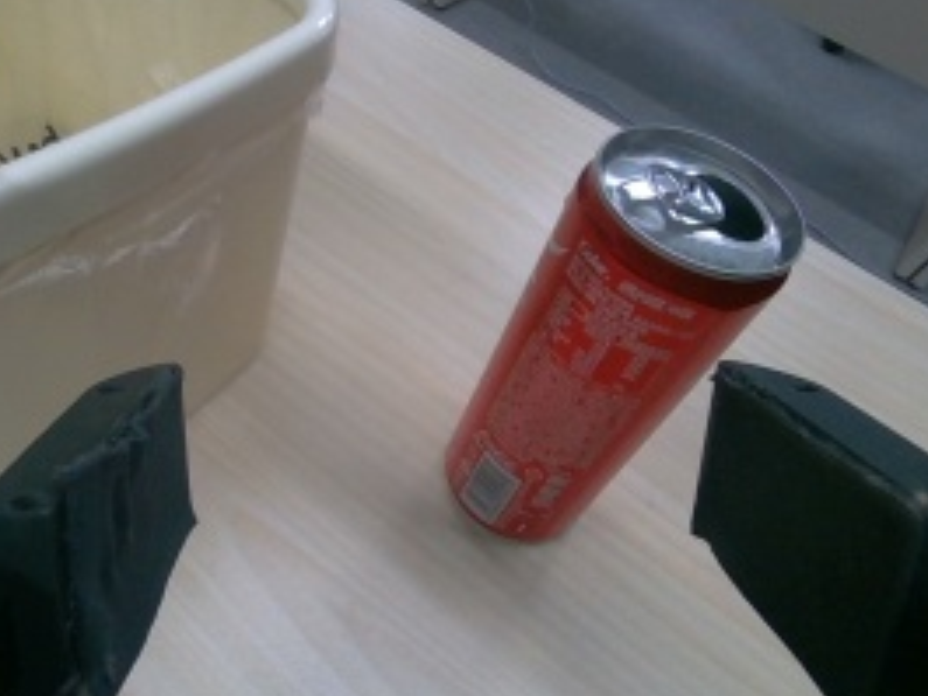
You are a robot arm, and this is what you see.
Width-wise, the red can comes in at 5.3 cm.
The physical length of the red can comes to roughly 14.7 cm.
